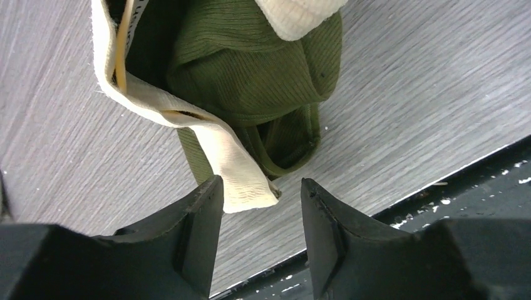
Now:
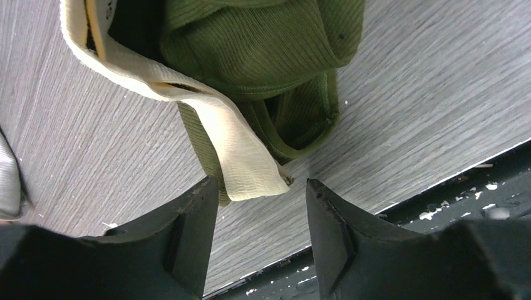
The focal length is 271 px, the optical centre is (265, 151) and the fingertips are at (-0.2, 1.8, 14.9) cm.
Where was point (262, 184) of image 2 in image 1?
[254, 197]
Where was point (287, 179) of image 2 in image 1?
[276, 192]
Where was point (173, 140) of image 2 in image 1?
[167, 156]
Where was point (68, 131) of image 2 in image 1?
[60, 146]
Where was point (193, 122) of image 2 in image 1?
[190, 141]
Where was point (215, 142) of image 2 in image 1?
[211, 160]
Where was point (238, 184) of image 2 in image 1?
[231, 198]
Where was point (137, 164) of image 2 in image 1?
[130, 178]
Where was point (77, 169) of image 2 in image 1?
[66, 183]
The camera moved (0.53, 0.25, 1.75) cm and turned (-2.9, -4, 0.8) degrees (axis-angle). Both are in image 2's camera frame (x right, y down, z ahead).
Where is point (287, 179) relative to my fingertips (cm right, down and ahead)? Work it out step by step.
Match in image 1: (276, 192)
Lens distortion: small
With the camera's turn undone = (276, 192) rotated by (2.9, 4, -0.8) degrees = (295, 178)
Disparity in x = 295 - 287 = 8 px, too small to triangulate
Depth: about 13.3 cm
Right of the camera = (x - centre x) * depth / focal length = (287 - 265) * 13.3 / 271 = 1.1 cm
Down from the camera = (y - centre y) * depth / focal length = (179 - 151) * 13.3 / 271 = 1.4 cm
Offset = (right, down, depth) - fingertips = (1.1, 1.4, 13.3) - (-0.2, 1.8, 14.9) = (1.3, -0.4, -1.6) cm
Between the fingers? maybe
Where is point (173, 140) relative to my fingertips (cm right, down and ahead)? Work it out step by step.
Match in image 1: (167, 156)
Lens distortion: small
With the camera's turn undone = (167, 156) rotated by (2.9, 4, -0.8) degrees = (188, 144)
Disparity in x = 188 - 173 = 15 px
Pixels from centre = 188 - 265 = -77 px
Depth = (focal length * move right - pixels from centre * move ahead) / disparity = (271 * 0.53 - (-77) * 1.75) / 15 = (143.63 - (-134.75)) / 15 = 278.38 / 15 = 18.6 cm
Right of the camera = (x - centre x) * depth / focal length = (173 - 265) * 18.6 / 271 = -6.3 cm
Down from the camera = (y - centre y) * depth / focal length = (140 - 151) * 18.6 / 271 = -0.8 cm
Offset = (right, down, depth) - fingertips = (-6.3, -0.8, 18.6) - (-0.2, 1.8, 14.9) = (-6.1, -2.6, 3.7) cm
Between the fingers? no
